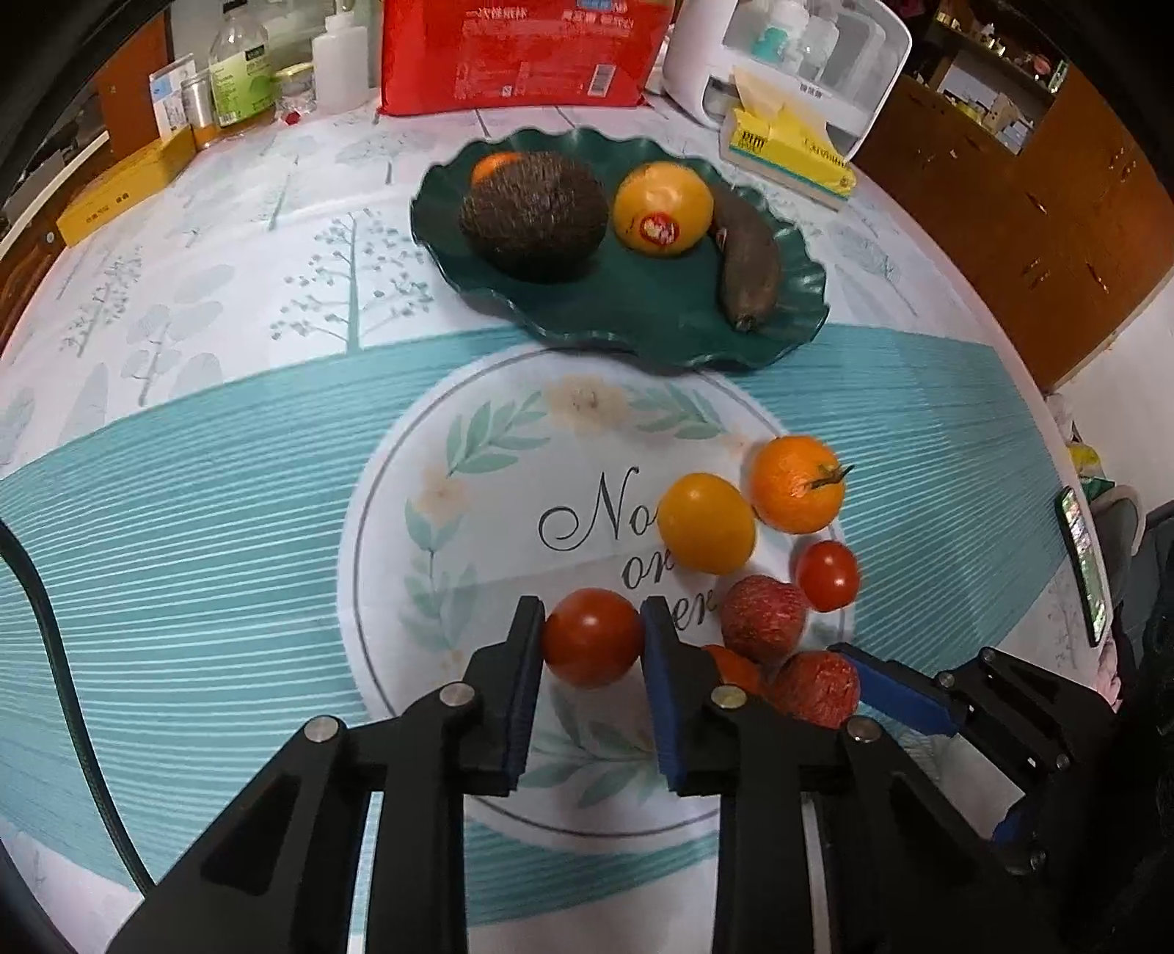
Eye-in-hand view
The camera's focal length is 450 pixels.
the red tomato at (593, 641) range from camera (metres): 0.108
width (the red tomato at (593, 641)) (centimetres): 2.5
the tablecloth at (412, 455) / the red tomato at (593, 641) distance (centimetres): 9.8
